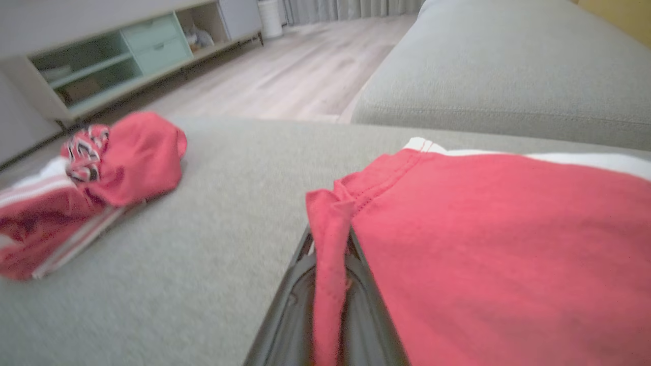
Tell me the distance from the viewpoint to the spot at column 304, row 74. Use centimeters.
174.1 centimeters.
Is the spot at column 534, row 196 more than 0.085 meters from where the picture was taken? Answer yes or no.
Yes.
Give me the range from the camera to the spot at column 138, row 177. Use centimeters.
23.9 centimeters.
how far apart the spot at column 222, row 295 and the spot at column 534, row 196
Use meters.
0.211 meters.
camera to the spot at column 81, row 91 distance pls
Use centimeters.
156.7 centimeters.
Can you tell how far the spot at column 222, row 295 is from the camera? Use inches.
6.4 inches.
